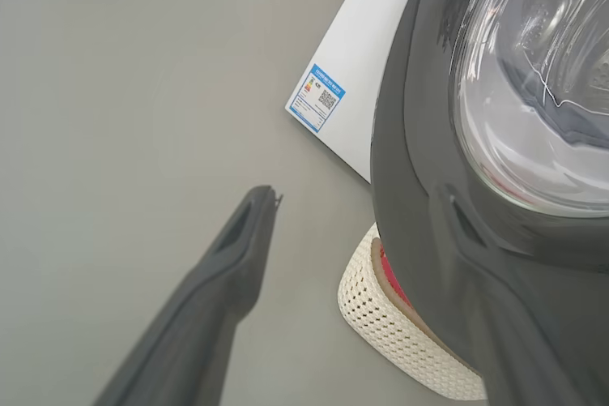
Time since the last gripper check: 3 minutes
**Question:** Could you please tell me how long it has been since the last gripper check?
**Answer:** It has been 3 minutes since the last gripper check.

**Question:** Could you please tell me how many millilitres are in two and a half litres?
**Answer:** There are 2,500 millilitres in two and a half litres.

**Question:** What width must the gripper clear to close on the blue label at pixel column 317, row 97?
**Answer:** ~0.064m

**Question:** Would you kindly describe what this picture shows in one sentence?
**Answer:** A gripper with two dark fingers is above a grey floor, near a white appliance with an open round door and a cream woven container holding something red.

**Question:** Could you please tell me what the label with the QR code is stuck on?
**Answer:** It is on the white panel near the top of the photo.

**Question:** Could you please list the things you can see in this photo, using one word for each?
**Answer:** Gripper, door, label, basket, floor

